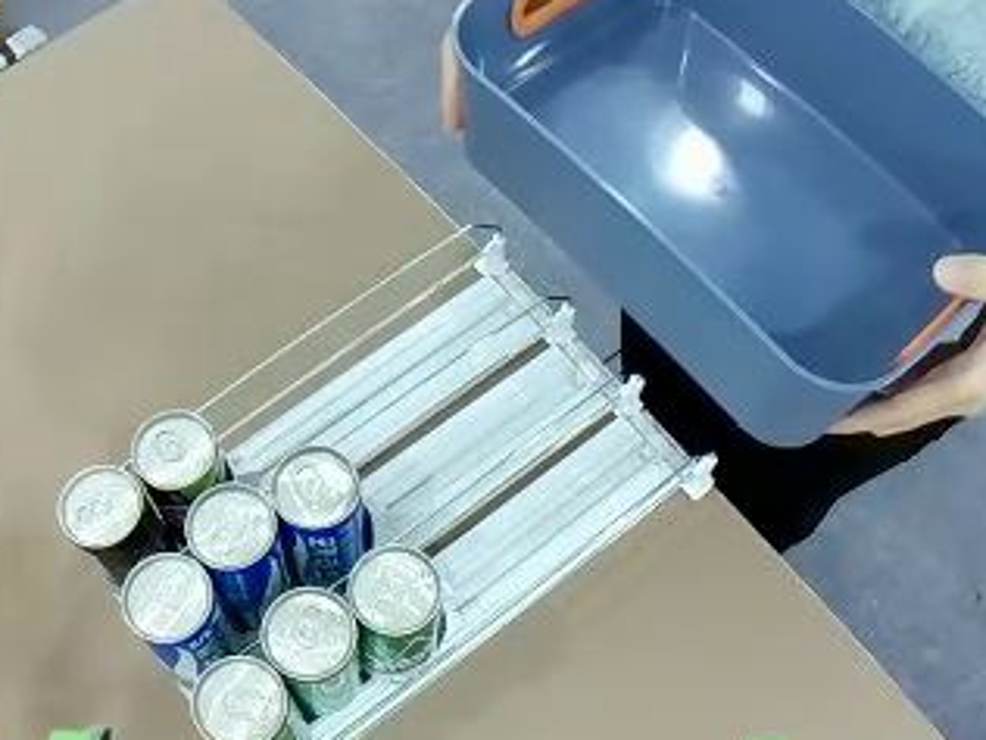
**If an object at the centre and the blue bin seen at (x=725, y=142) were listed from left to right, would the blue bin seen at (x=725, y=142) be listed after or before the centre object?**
after

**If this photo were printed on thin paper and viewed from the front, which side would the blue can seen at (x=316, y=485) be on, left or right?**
left

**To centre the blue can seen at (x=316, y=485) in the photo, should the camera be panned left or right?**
left

